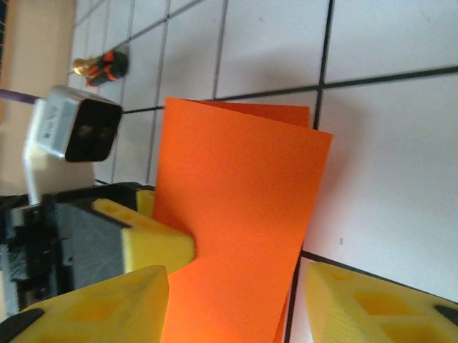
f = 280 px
For the fingers to line up with the orange paper at 242,164, the hand should shift five millimetres to the right.
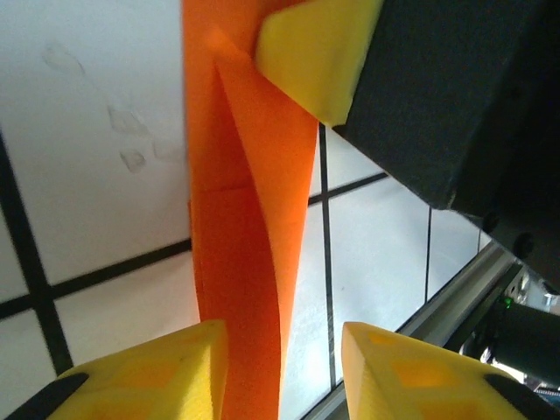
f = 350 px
For the fingers to line up with the orange paper at 251,139, the hand should shift ten millimetres to the left.
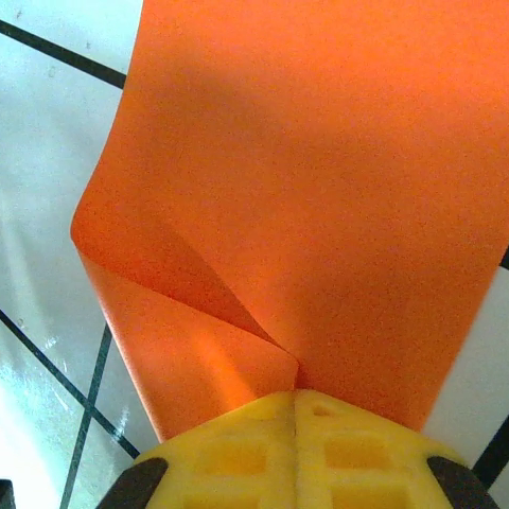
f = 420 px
For the fingers to line up with the orange paper at 308,193, the hand should shift three millimetres to the right.
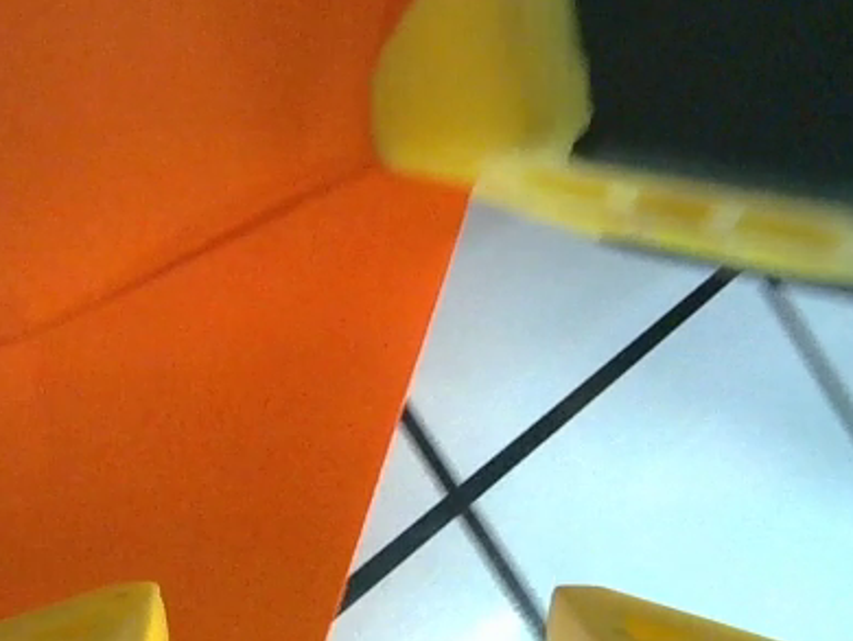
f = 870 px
For the fingers to line up with the orange paper at 42,40, the hand should shift fifty-three millimetres to the left.
